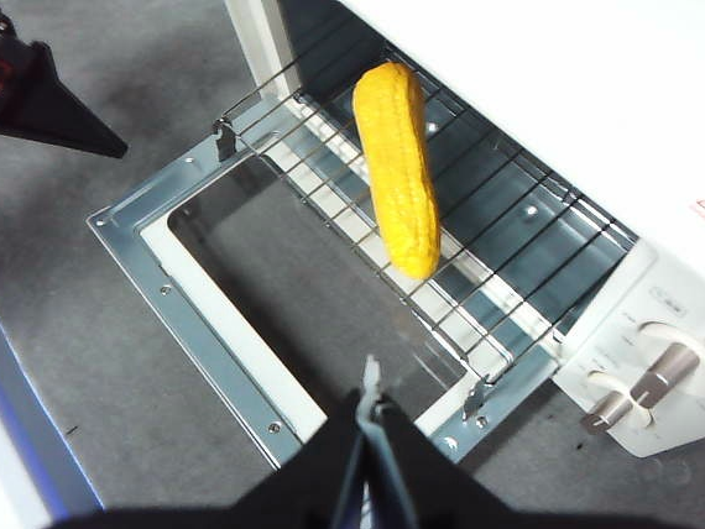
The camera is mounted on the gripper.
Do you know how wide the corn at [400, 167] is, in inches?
1.4 in.
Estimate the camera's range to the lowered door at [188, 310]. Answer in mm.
356 mm.
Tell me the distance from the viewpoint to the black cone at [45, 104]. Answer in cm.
33.2 cm.
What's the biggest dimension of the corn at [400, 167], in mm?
127 mm.
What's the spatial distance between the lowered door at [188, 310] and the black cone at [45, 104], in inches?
5.8 in.
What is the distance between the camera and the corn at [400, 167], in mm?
300 mm.
